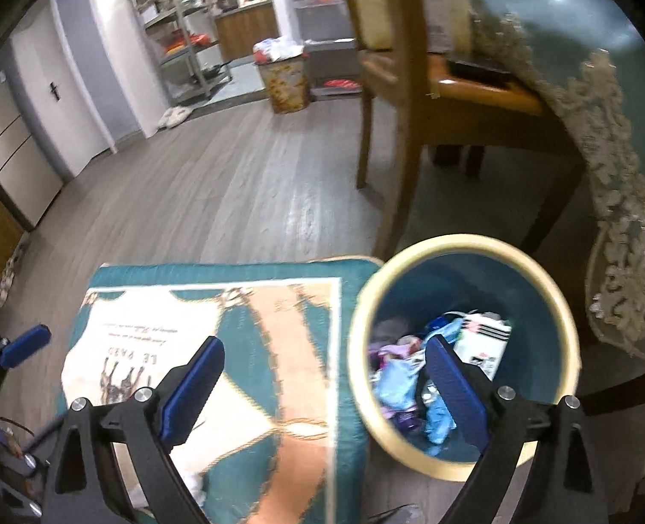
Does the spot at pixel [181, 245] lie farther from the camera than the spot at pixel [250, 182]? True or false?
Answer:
false
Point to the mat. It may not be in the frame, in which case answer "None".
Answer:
[251, 365]
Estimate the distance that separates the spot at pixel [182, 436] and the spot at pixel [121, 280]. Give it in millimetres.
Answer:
approx. 417 millimetres
